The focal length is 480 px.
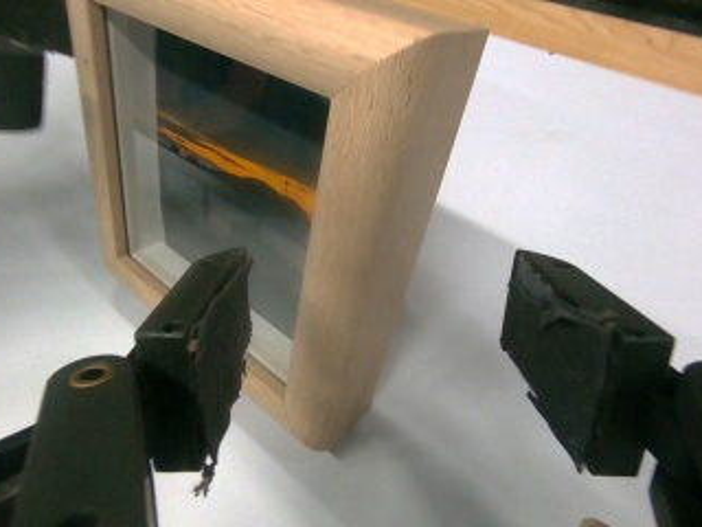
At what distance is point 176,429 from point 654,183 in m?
0.222

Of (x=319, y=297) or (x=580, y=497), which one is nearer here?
(x=319, y=297)

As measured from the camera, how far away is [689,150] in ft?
0.731

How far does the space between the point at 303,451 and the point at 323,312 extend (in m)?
0.062

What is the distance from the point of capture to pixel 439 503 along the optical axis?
0.143 m

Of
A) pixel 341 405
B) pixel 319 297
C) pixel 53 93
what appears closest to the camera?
pixel 319 297

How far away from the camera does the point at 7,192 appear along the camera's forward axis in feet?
0.800

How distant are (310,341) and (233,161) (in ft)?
0.181

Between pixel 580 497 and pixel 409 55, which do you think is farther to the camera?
pixel 580 497

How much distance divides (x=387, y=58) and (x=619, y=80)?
0.770 feet

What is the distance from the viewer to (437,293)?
187 mm

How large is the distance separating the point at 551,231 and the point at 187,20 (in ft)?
0.527

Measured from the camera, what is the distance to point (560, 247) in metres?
0.196

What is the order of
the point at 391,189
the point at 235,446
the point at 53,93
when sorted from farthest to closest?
the point at 53,93 → the point at 235,446 → the point at 391,189

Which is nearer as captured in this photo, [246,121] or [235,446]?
[246,121]

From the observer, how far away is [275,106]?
0.114 meters

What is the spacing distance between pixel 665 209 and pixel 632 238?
0.90 inches

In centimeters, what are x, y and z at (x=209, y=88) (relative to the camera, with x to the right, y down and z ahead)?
(-3.7, -4.5, 12.2)

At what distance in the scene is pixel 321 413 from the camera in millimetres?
135

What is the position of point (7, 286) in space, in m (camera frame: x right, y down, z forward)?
(-0.154, 0.010, 0.205)

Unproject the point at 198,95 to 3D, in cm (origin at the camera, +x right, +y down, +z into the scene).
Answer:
(-4.3, -4.7, 13.1)

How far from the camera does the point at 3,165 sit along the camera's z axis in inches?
10.15

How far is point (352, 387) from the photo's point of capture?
136 mm
